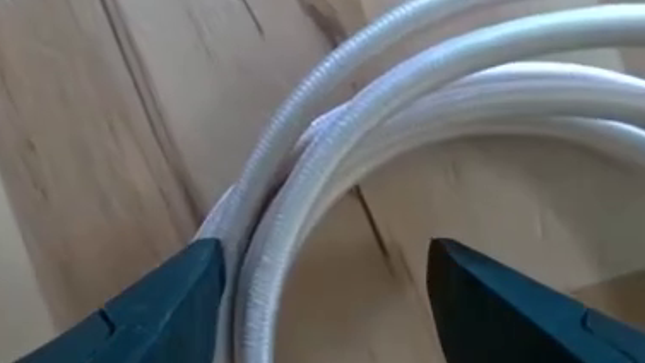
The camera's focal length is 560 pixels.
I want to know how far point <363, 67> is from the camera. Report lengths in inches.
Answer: 4 inches
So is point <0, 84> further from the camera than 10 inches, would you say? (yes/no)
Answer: No
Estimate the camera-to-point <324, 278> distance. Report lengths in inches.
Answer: 5 inches
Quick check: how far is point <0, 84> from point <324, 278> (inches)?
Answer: 3 inches
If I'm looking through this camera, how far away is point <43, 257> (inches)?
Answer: 5 inches
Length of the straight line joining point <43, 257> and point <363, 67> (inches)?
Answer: 3 inches
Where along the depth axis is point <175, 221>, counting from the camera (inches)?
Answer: 4 inches
